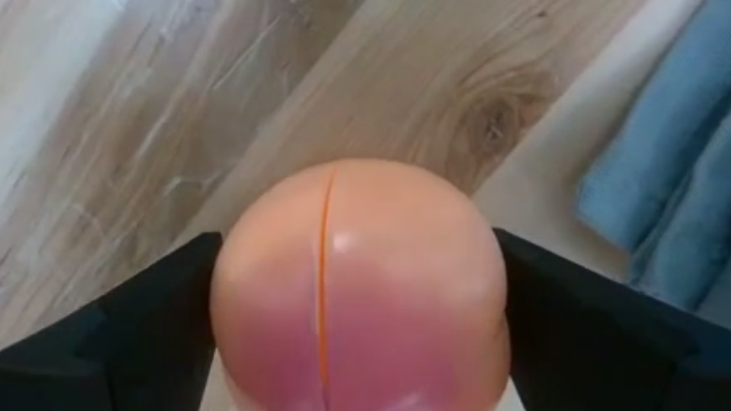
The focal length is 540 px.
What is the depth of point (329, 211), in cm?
7.9
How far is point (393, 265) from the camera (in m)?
0.07
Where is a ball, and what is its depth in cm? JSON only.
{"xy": [362, 280], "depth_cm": 7.3}
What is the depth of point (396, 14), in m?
0.10
